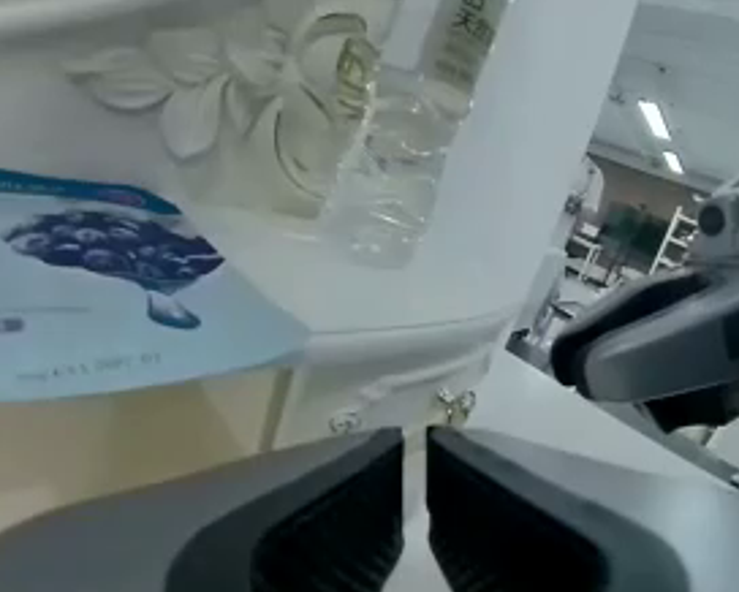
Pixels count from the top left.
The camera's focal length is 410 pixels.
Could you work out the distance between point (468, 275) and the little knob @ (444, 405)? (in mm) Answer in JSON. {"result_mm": 92}
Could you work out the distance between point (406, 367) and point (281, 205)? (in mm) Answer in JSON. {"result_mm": 128}
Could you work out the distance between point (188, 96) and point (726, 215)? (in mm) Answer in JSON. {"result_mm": 286}
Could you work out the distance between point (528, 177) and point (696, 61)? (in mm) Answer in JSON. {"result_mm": 3399}
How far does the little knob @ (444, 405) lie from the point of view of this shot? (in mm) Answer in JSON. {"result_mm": 220}
